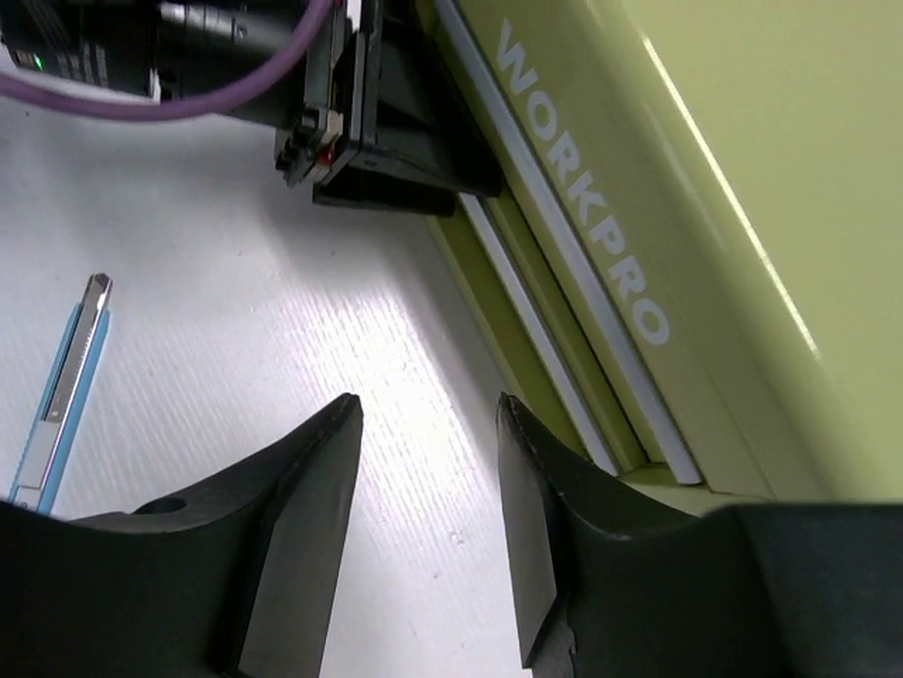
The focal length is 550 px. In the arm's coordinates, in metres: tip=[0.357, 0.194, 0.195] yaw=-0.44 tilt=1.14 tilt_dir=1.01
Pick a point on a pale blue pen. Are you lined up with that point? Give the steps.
Pale blue pen: at (48, 445)
Spot straight below the gripper: (362, 445)
Gap right in the image ≈ -0.159 m
Gap up in the image ≈ -0.004 m
Image right, in the arm's axes = (cos(yaw), sin(yaw)) = (cos(-0.44), sin(-0.44)) = (0.905, -0.426)
Image up, in the arm's axes = (-sin(yaw), cos(yaw)) = (0.426, 0.905)
Move = gap right × image right + gap up × image up = -0.159 × (0.905, -0.426) + (-0.004) × (0.426, 0.905) = (-0.146, 0.064) m
Goal = tip + move = (0.357, 0.194) + (-0.146, 0.064) = (0.211, 0.258) m
Length of the move = √((-0.146)² + 0.064²) = 0.159 m
Lined up (within 0.02 m)? 0.159 ≥ 0.02, so no
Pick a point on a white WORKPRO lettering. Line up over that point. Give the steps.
White WORKPRO lettering: at (646, 317)
Spot straight below the gripper: (362, 445)
Gap right in the image ≈ 0.083 m
Gap up in the image ≈ 0.038 m
Image right, in the arm's axes = (cos(yaw), sin(yaw)) = (cos(-0.44), sin(-0.44)) = (0.905, -0.426)
Image up, in the arm's axes = (-sin(yaw), cos(yaw)) = (0.426, 0.905)
Move = gap right × image right + gap up × image up = 0.083 × (0.905, -0.426) + 0.038 × (0.426, 0.905) = (0.091, -0.001) m
Goal = tip + move = (0.357, 0.194) + (0.091, -0.001) = (0.448, 0.193) m
Length of the move = √(0.091² + (-0.001)²) = 0.091 m
Already lined up (within 0.02 m)? 0.091 ≥ 0.02, so no
